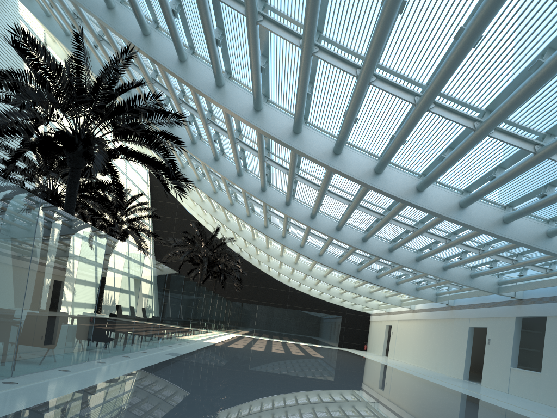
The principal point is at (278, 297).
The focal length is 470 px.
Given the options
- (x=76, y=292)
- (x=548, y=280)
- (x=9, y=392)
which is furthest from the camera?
(x=548, y=280)

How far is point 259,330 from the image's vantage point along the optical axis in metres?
39.3

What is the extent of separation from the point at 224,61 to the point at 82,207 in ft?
30.6

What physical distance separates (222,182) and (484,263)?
398 inches

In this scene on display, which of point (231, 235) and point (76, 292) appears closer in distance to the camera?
point (76, 292)

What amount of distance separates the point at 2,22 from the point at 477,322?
22.4 meters

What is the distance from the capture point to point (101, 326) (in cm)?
1020

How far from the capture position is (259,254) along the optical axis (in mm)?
34303

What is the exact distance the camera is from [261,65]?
28.0ft

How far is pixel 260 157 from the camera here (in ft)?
42.0

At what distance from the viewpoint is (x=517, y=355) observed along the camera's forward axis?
638 inches

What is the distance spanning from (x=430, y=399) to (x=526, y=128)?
6838 millimetres

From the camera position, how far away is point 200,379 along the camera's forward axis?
9.74 meters

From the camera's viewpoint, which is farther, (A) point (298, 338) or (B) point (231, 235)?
(A) point (298, 338)

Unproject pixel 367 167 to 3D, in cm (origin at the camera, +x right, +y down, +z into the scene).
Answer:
(188, -273, 996)

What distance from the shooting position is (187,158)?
19237 mm

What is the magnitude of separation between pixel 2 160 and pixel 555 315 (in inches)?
696

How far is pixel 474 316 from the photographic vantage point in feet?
64.3

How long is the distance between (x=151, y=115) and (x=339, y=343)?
32169 mm

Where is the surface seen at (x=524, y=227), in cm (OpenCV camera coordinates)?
(515, -147, 993)

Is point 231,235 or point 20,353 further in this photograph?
point 231,235

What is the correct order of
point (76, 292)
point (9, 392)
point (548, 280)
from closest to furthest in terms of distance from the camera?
point (9, 392), point (76, 292), point (548, 280)

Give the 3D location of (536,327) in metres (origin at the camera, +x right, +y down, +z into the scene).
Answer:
(9.66, 1.13, 17.79)
